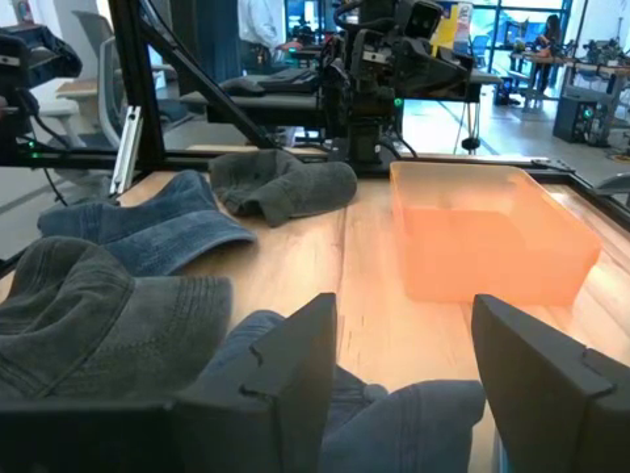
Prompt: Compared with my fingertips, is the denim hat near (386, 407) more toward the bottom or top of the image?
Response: bottom

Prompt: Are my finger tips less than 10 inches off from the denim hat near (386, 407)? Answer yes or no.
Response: yes

